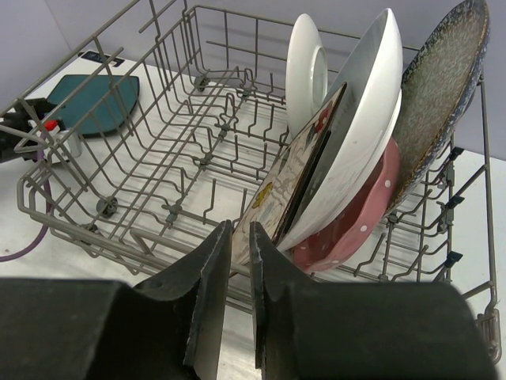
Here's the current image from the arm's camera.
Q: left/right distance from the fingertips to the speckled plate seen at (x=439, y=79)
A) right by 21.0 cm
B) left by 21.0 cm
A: A) right by 21.0 cm
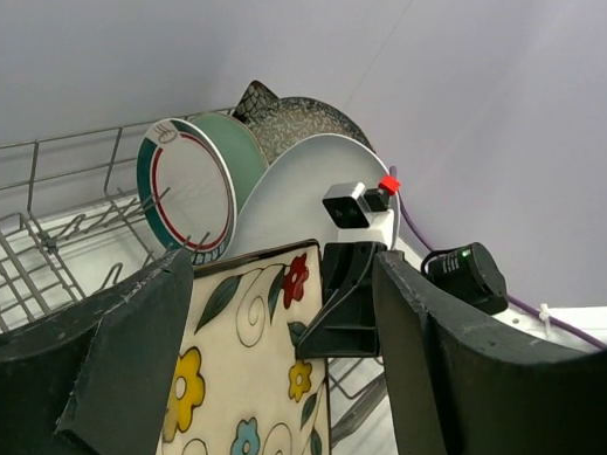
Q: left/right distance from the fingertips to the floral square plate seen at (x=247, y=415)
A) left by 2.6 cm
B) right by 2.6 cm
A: A) left by 2.6 cm
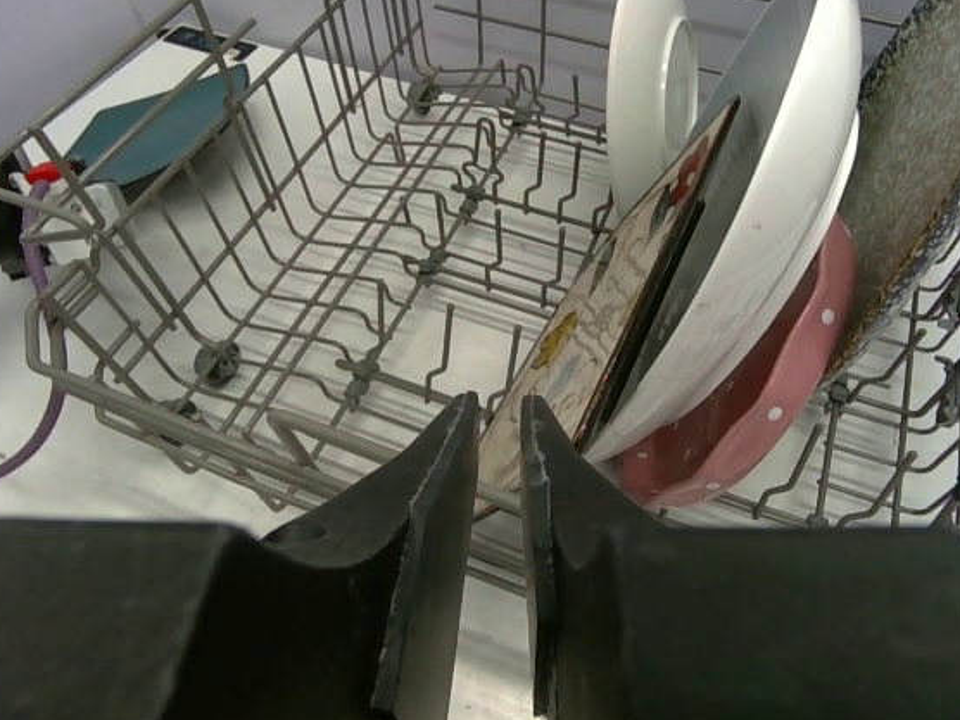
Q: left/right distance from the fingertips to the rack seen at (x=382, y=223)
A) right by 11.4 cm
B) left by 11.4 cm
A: B) left by 11.4 cm
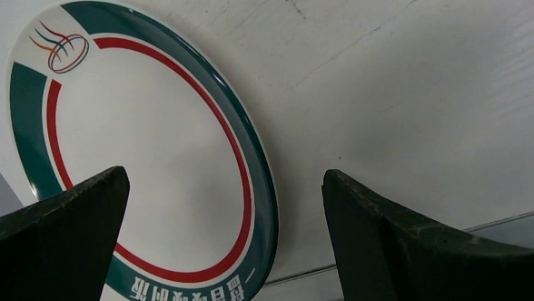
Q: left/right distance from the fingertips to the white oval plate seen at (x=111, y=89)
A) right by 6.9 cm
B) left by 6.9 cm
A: B) left by 6.9 cm
